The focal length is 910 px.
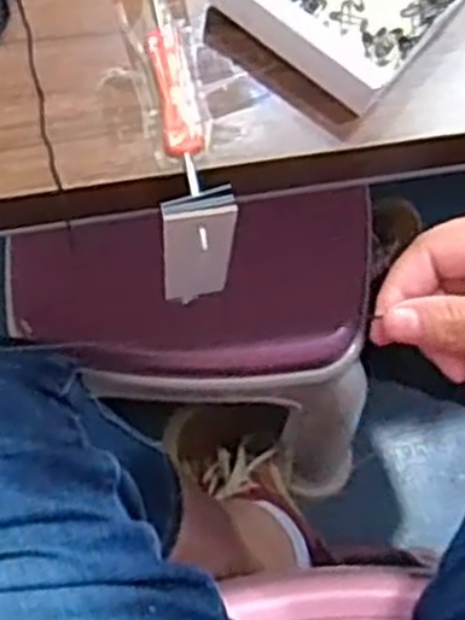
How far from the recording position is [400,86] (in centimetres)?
42.2

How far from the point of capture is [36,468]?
0.539 m

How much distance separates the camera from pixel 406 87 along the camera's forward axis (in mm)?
424

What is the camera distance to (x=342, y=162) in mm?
422

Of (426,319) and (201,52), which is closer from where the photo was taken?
(426,319)

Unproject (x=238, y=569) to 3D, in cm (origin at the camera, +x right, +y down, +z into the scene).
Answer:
(0.3, 19.6, 75.3)

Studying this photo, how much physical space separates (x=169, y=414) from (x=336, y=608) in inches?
12.97

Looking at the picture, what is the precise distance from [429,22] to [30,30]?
0.193 m

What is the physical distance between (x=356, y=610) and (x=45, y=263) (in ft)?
1.077

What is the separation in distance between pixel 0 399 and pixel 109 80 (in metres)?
0.221

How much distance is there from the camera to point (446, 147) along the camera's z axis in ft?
1.409

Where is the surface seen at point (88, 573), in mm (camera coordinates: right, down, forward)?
(-78, 139, 519)

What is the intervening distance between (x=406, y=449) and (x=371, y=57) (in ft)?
2.590

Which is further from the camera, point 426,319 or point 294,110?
point 294,110

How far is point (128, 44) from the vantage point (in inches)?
16.46

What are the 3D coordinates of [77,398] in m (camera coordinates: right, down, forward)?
(-0.098, 0.054, 0.589)

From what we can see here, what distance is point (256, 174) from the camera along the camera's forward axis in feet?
1.369

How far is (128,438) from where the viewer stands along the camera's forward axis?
65.4cm

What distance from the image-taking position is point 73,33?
1.378 ft

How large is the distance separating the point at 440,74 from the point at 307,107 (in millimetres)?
68
